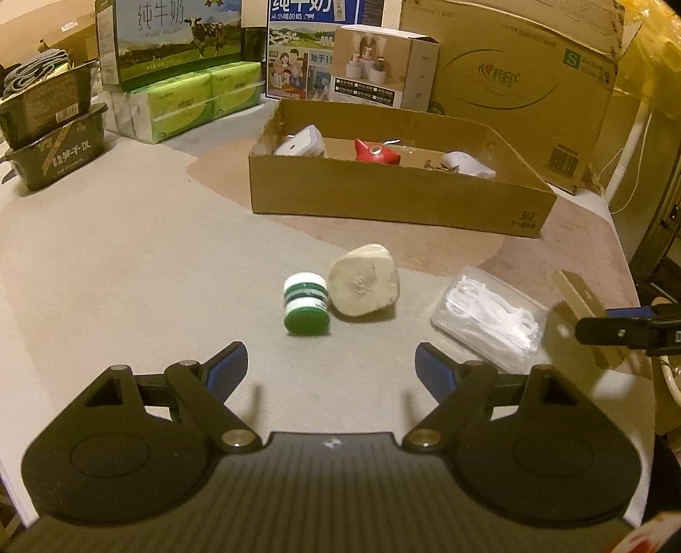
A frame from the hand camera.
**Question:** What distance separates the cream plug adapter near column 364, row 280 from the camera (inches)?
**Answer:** 8.5in

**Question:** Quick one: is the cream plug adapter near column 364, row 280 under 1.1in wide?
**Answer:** no

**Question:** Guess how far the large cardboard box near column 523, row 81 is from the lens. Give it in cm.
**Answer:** 38.8cm

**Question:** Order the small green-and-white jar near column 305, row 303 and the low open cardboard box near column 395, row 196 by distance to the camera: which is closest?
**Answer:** the small green-and-white jar

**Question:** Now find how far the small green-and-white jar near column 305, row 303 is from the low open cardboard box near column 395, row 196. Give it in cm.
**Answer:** 15.3cm

